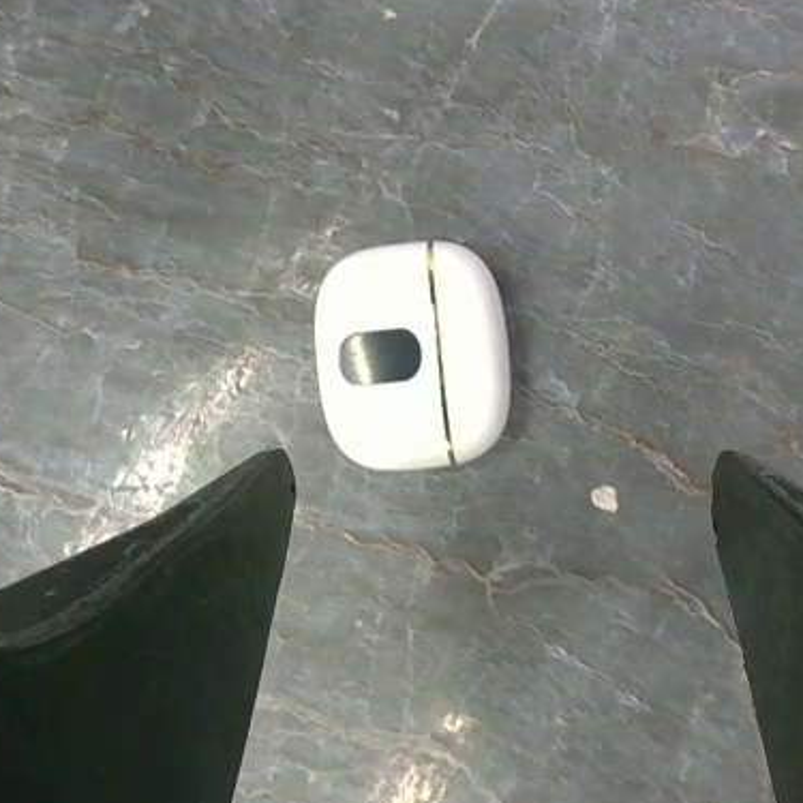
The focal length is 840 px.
1. hmm, the white charging case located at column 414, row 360... left of my hand or right?
I'd say left.
2. How far past the fingertips, in the pointing direction, is the white charging case?
The white charging case: 4.1 centimetres.
